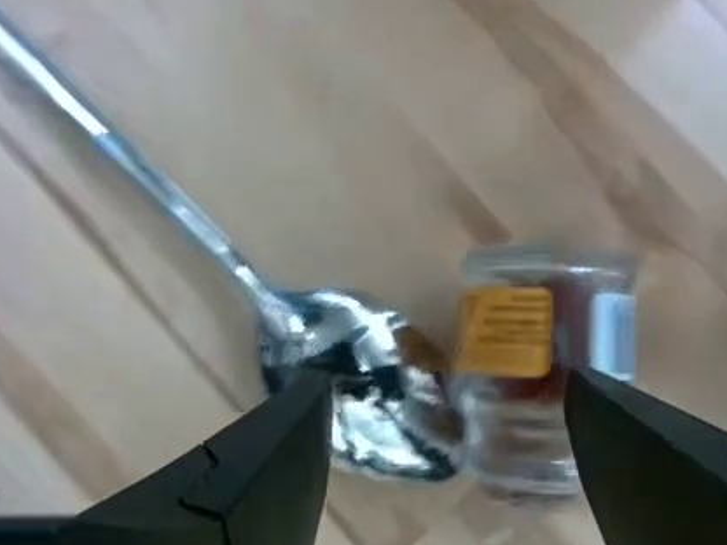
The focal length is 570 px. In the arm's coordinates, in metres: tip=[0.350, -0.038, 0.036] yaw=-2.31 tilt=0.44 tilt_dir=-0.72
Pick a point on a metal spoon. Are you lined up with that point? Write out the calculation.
Metal spoon: pixel (327, 331)
Spot straight below the gripper: (455, 393)
Gap right in the picture: about -0.031 m
Gap up in the picture: about 0.015 m
Picture right, in the arm's axes = (cos(yaw), sin(yaw)) = (cos(-2.31), sin(-2.31)) = (-0.674, -0.739)
Picture up, in the arm's axes = (-sin(yaw), cos(yaw)) = (0.739, -0.674)
Move = gap right * picture right + gap up * picture up = -0.031 * (-0.674, -0.739) + 0.015 * (0.739, -0.674) = (0.032, 0.013) m
Target = tip + move = (0.350, -0.038) + (0.032, 0.013) = (0.382, -0.025) m
Distance to move = sqrt(0.032^2 + 0.013^2) = 0.035 m
Lined up (within 0.02 m)? 0.035 >= 0.02, so no
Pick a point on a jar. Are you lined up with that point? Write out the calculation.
Jar: pixel (547, 304)
Spot straight below the gripper: (455, 393)
Gap right in the picture: about 0.018 m
Gap up in the picture: about 0.019 m
Picture right, in the arm's axes = (cos(yaw), sin(yaw)) = (cos(-2.31), sin(-2.31)) = (-0.674, -0.739)
Picture up, in the arm's axes = (-sin(yaw), cos(yaw)) = (0.739, -0.674)
Move = gap right * picture right + gap up * picture up = 0.018 * (-0.674, -0.739) + 0.019 * (0.739, -0.674) = (0.002, -0.026) m
Target = tip + move = (0.350, -0.038) + (0.002, -0.026) = (0.352, -0.064) m
Distance to move = sqrt(0.002^2 + (-0.026)^2) = 0.026 m
Lined up (within 0.02 m)? 0.026 >= 0.02, so no
